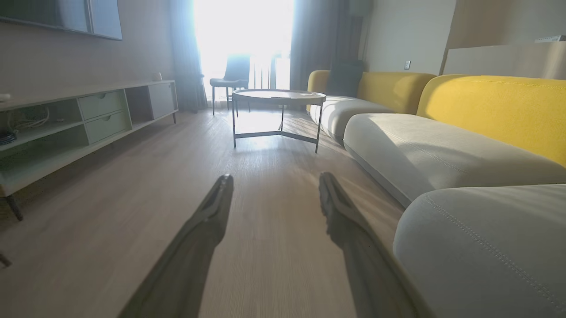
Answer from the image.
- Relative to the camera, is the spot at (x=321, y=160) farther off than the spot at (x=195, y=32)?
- no
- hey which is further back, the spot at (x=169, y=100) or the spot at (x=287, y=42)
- the spot at (x=287, y=42)
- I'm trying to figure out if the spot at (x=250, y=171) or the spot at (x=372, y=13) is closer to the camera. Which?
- the spot at (x=250, y=171)
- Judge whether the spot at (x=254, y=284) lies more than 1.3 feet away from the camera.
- yes
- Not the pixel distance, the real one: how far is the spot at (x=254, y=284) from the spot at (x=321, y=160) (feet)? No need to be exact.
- approximately 4 feet
